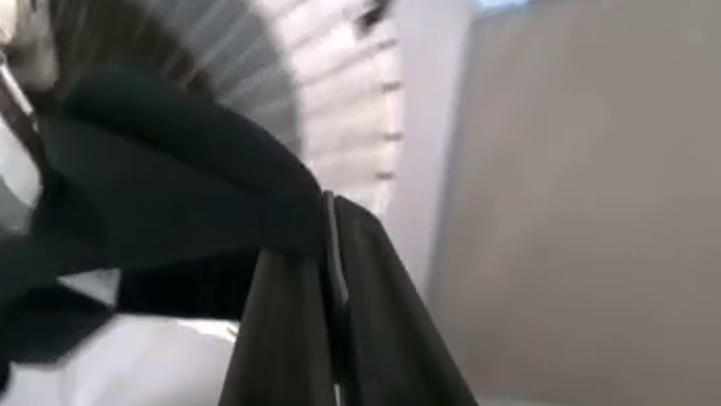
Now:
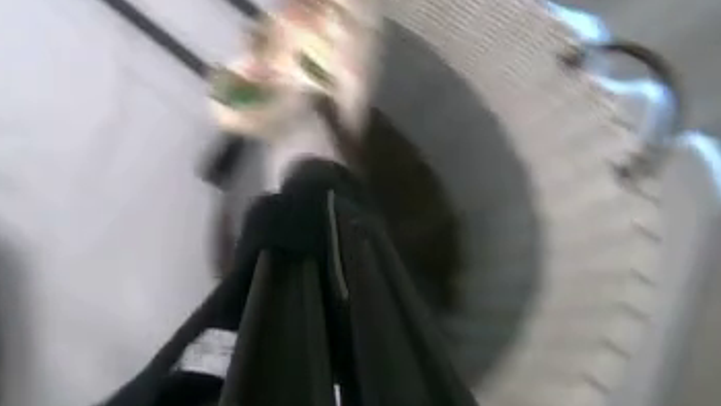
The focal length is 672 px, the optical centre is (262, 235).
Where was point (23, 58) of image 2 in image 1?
out of view
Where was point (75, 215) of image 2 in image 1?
out of view
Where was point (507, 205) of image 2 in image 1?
[256, 62]
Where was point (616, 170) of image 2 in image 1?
[355, 19]
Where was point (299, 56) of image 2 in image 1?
out of view
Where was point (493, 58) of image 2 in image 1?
out of view
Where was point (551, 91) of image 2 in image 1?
out of view
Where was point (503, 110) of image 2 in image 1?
out of view
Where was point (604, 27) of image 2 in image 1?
out of view
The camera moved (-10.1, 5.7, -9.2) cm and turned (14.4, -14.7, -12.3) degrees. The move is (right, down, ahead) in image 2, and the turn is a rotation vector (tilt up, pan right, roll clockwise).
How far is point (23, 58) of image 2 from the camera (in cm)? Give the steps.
In image 1: out of view, so can't triangulate
Depth ~ 95.1 cm
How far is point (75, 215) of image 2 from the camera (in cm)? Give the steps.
In image 1: out of view, so can't triangulate
Depth ~ 93.2 cm
